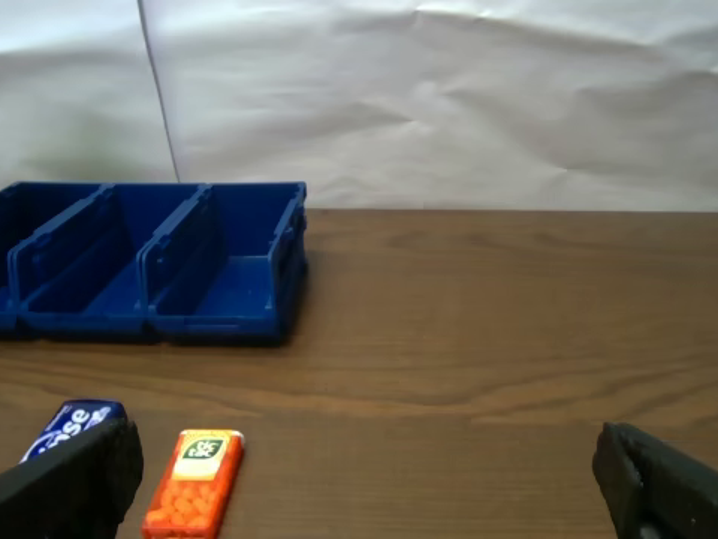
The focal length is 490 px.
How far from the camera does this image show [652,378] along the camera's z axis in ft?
1.121

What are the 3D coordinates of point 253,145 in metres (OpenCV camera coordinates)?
(-0.123, -0.144, 0.575)

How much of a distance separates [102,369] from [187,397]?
8.0 cm

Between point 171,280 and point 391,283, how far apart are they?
192mm

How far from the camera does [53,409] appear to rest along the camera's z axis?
335mm

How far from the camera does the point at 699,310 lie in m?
0.410

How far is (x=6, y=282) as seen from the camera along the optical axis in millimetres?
465

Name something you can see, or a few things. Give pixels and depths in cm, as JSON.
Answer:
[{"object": "tray", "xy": [106, 256], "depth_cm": 46.6}]

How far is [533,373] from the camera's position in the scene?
350 millimetres

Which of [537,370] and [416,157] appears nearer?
[537,370]

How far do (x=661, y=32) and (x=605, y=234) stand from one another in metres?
0.210

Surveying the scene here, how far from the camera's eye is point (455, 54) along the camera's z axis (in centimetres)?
50.7

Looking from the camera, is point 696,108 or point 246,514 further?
point 696,108

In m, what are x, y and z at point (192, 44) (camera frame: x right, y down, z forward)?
(-0.177, -0.239, 0.525)

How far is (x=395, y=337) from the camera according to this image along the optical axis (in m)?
0.391

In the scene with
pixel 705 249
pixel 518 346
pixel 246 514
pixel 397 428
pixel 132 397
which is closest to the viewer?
pixel 246 514

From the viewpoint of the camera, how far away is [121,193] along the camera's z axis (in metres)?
0.481

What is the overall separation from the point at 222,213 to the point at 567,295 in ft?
1.096
